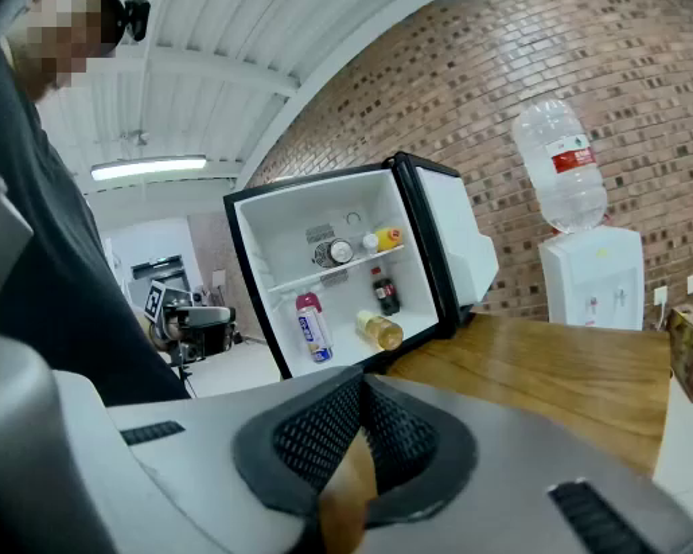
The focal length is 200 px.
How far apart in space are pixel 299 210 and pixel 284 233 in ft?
0.346

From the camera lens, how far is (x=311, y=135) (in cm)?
159.8

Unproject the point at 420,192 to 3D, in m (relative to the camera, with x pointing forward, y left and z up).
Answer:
(0.448, -0.177, 0.205)

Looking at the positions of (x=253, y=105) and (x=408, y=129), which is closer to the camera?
(x=408, y=129)

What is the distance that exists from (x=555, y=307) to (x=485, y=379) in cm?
59.7

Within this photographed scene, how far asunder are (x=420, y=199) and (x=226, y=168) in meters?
3.288

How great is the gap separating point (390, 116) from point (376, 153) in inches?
10.70

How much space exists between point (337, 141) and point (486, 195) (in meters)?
1.184

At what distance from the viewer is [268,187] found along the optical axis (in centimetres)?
42.7

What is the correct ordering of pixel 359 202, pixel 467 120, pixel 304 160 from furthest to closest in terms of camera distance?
pixel 304 160 > pixel 467 120 > pixel 359 202

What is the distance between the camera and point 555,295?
522mm

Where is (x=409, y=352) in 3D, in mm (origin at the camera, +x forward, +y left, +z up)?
(494, -161, -200)

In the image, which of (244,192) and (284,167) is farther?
(284,167)

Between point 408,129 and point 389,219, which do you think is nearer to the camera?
point 389,219

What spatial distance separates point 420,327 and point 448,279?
14.9 cm

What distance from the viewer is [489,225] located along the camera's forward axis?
0.910m

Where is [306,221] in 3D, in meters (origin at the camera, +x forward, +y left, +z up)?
(0.640, 0.132, 0.179)

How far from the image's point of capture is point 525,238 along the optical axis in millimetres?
796

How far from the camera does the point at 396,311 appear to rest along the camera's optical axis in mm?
649

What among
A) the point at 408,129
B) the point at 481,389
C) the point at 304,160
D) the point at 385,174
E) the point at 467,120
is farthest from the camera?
the point at 304,160

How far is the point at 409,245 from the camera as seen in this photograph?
0.506 meters

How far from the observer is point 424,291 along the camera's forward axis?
51.1 cm

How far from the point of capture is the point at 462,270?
17.89 inches
